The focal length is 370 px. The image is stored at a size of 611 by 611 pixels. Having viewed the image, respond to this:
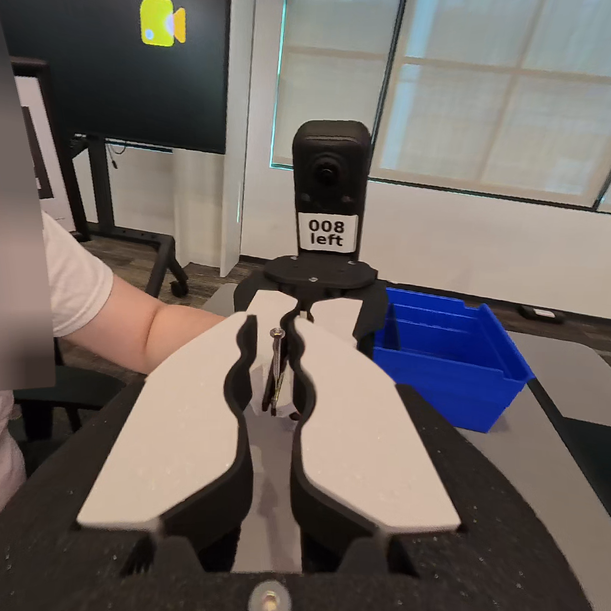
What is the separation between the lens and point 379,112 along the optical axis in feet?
9.029

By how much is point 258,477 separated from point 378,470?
13.32 inches

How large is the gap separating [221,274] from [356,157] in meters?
2.650

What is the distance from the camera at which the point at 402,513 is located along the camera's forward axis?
0.062 meters

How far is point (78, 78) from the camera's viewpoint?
153.6 centimetres

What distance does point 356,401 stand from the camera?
8.8 centimetres

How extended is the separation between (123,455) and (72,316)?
15.25 inches

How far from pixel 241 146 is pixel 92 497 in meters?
2.919

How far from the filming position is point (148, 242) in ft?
6.086

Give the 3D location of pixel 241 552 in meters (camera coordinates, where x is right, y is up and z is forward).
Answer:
(-0.057, -0.217, 0.291)

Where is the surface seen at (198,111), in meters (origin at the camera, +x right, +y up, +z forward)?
(-0.447, 0.762, 1.568)

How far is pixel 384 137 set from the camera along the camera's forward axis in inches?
110.54

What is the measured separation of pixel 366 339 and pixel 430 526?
158 millimetres

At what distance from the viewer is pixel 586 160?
2.736m

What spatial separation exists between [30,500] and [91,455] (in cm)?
1.2

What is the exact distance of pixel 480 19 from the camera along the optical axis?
2.543m

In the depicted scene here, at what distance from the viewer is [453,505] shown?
0.064 meters

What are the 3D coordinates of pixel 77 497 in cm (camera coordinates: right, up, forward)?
(-4.1, -3.5, 5.8)
